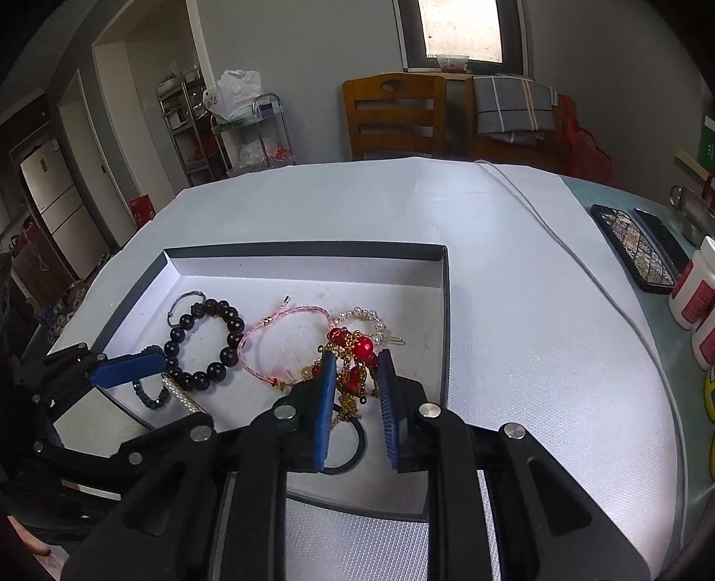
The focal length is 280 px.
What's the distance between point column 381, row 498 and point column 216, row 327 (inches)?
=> 7.2 inches
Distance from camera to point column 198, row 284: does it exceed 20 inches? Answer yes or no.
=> no
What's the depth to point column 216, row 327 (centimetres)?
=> 21.5 centimetres
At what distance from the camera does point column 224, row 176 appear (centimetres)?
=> 214.6 centimetres
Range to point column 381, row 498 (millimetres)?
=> 114 millimetres
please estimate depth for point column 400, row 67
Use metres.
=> 0.818 metres
